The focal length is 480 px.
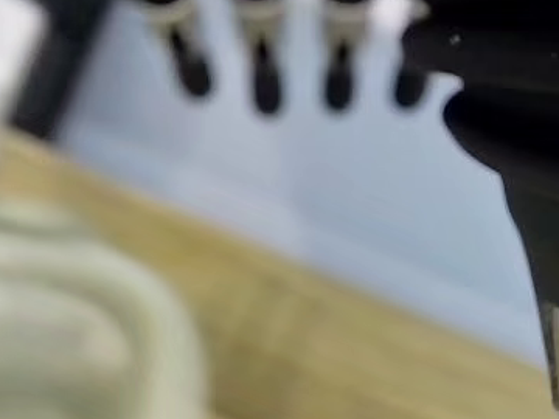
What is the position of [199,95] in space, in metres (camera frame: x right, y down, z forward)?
(-0.026, -0.037, 0.159)

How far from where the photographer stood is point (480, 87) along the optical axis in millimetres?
77

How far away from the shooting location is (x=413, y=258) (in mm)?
579

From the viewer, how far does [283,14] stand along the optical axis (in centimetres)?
13.1

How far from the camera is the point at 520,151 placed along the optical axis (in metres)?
0.073

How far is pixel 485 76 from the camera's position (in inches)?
2.62

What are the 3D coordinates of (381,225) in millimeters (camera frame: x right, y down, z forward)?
(126, 20, 591)

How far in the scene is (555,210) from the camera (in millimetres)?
83

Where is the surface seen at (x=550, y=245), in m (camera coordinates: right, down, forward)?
(0.052, 0.007, 0.089)

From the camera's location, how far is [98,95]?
66.8 cm

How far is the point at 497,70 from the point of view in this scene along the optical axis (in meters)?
0.065

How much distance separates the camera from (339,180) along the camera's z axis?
1.997ft
